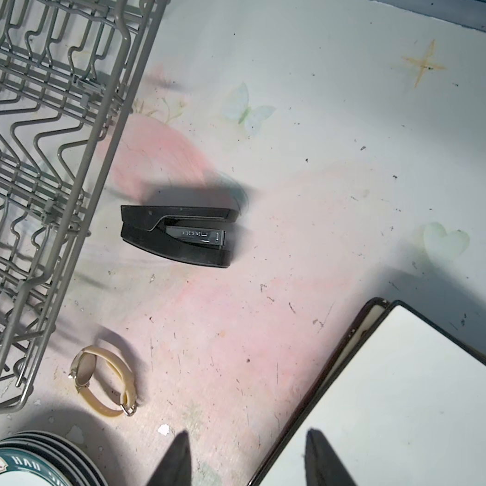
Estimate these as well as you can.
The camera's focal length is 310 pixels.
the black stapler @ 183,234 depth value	11 inches.
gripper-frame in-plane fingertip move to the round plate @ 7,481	Left 9 inches, down 9 inches.
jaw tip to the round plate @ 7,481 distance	13 inches.
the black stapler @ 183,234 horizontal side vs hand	Left.
